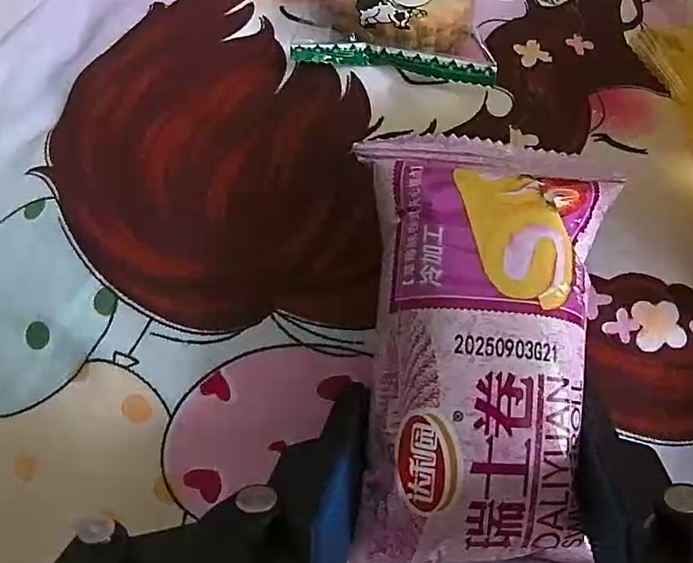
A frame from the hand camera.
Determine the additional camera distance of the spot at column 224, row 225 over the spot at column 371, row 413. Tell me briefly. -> About 32 millimeters.
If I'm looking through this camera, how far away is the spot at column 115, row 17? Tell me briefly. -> 174 millimeters from the camera.
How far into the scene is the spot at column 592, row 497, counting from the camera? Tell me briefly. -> Its depth is about 83 millimeters.
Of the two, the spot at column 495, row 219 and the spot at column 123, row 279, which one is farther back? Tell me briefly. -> The spot at column 123, row 279 is more distant.
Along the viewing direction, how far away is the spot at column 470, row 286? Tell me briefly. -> 99 millimeters from the camera.
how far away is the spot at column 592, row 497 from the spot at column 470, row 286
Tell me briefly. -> Looks like 45 millimeters.
